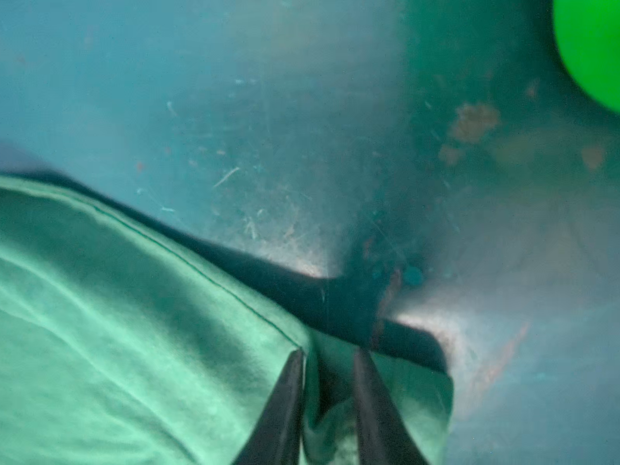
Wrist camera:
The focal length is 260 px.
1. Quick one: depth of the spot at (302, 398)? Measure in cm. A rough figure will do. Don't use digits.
Nine centimetres
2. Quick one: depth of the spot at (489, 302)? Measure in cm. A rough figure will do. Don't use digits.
Ten centimetres
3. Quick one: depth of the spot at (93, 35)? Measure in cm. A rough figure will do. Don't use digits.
Twelve centimetres
